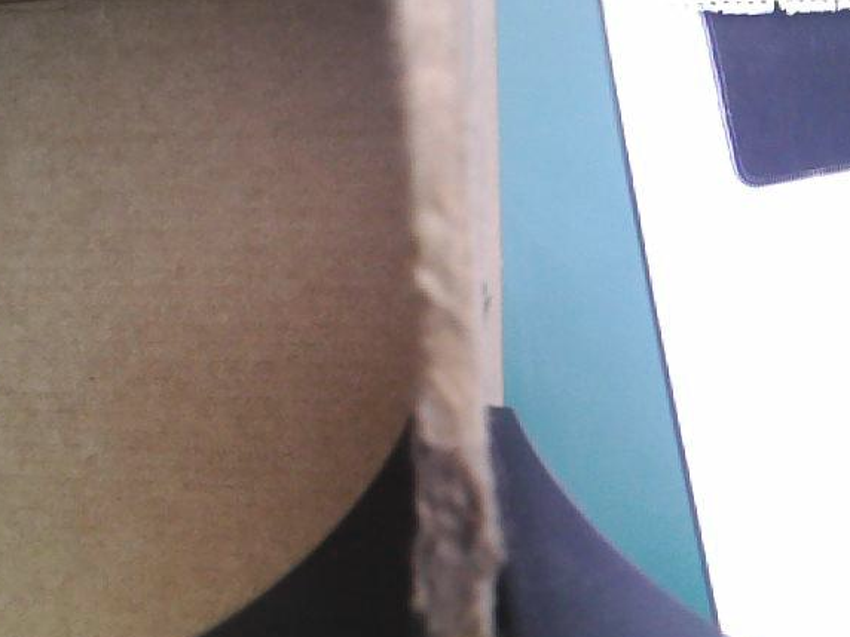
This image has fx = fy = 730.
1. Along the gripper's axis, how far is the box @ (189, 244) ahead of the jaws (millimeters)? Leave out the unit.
45
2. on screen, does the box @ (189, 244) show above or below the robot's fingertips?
above
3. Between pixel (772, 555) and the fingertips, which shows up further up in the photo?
the fingertips
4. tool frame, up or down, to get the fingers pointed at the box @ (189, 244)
up
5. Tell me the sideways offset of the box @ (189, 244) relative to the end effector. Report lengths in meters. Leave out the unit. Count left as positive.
0.06
